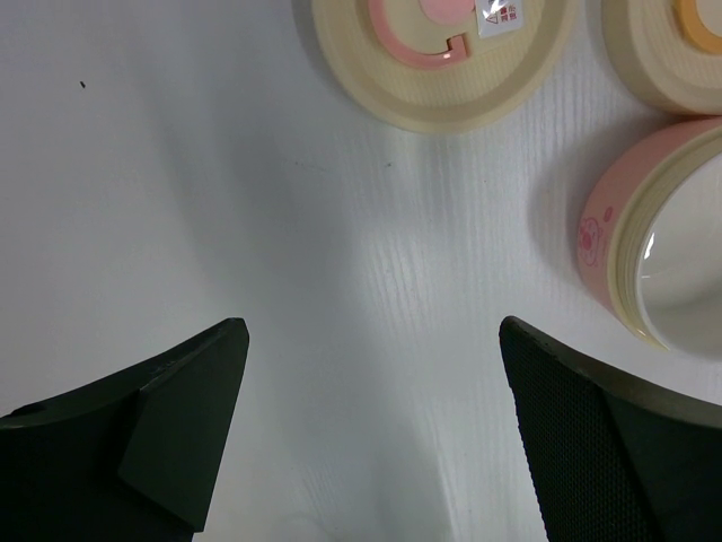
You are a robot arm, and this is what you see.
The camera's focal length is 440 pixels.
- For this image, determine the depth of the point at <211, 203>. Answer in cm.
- I'd estimate 23.0 cm.
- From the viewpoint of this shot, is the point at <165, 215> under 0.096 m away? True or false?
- false
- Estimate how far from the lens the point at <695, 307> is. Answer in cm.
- 24.0 cm or so.
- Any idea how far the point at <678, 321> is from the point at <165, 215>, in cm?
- I'd say 27.9 cm.
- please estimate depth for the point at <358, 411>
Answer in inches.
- Roughly 11.0 in from the viewpoint.
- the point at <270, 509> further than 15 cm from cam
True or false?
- true
